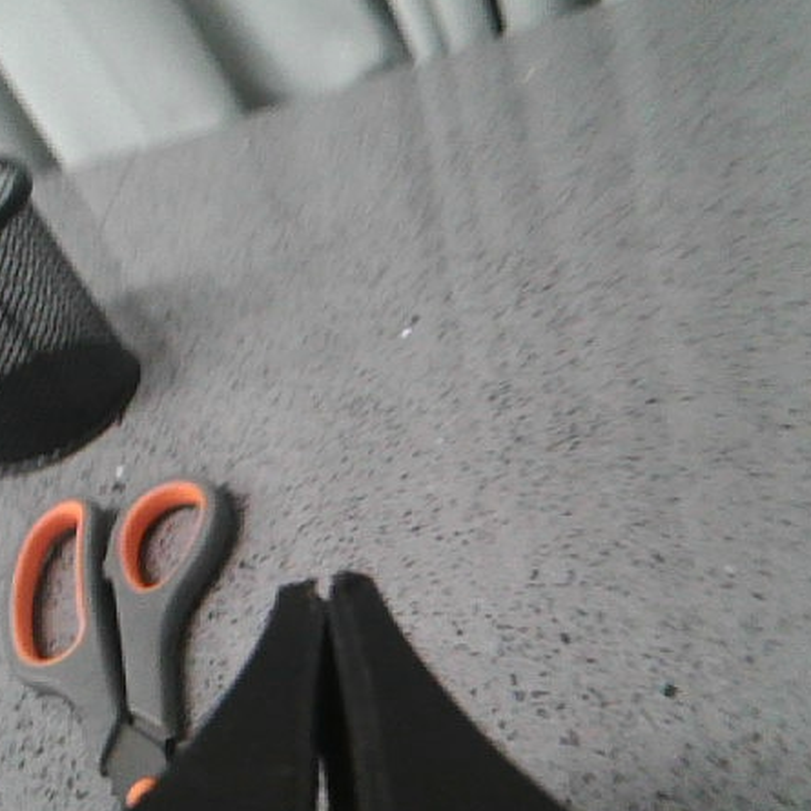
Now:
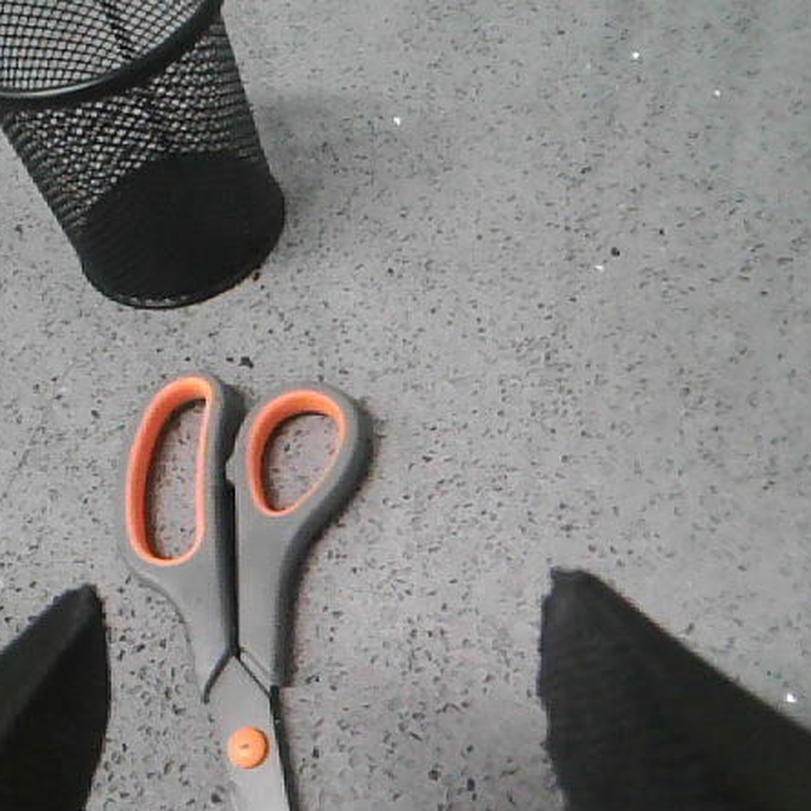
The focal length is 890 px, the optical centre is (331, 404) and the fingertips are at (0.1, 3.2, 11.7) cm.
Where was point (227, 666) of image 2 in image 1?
[120, 736]
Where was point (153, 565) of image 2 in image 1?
[42, 667]
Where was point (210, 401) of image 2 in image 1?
[82, 519]
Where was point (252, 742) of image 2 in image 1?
[142, 787]
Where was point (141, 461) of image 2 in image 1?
[24, 588]
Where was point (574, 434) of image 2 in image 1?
[408, 456]
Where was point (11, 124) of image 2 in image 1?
out of view
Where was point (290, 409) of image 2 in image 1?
[156, 505]
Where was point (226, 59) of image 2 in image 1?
[44, 235]
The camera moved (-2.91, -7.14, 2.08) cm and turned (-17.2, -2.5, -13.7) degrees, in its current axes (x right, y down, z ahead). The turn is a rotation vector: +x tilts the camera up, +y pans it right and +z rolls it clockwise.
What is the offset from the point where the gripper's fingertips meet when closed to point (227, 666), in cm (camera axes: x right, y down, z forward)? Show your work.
Same point in image 1: (120, 736)
Lens distortion: small
Corrected for the turn = (120, 736) rotated by (17.2, 2.5, 13.7) degrees = (134, 405)
Parallax in y = 405 − 666 = -261 px
Pixels from centre = 405 − 404 = 1 px
Depth = (focal length × move down − pixels from centre × move ahead) / parallax = (890 × (-7.14) − 1 × 2.08) / (-261) = (-6354.6 − 2.08) / (-261) = -6356.68 / (-261) = 24.4 cm
Right of the camera = (x − centre x) × depth / focal length = (227 − 331) × 24.4 / 890 = -2.9 cm
Down from the camera = (y − centre y) × depth / focal length = (666 − 404) × 24.4 / 890 = 7.2 cm
From the fingertips = (right, down, depth) − fingertips = (-2.9, 7.2, 24.4) − (0.1, 3.2, 11.7) = (-3.0, 4.0, 12.7) cm
Between the fingers? no
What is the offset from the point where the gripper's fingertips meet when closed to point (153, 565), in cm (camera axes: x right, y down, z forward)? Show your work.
Same point in image 1: (42, 667)
Lens distortion: small
Corrected for the turn = (42, 667) rotated by (17.2, 2.5, 13.7) degrees = (72, 326)
Parallax in y = 326 − 565 = -239 px
Pixels from centre = 326 − 404 = -78 px
Depth = (focal length × move down − pixels from centre × move ahead) / parallax = (890 × (-7.14) − (-78) × 2.08) / (-239) = (-6354.6 − (-162.24)) / (-239) = -6192.36 / (-239) = 25.9 cm
Right of the camera = (x − centre x) × depth / focal length = (153 − 331) × 25.9 / 890 = -5.2 cm
Down from the camera = (y − centre y) × depth / focal length = (565 − 404) × 25.9 / 890 = 4.7 cm
From the fingertips = (right, down, depth) − fingertips = (-5.2, 4.7, 25.9) − (0.1, 3.2, 11.7) = (-5.3, 1.5, 14.2) cm
Between the fingers? no
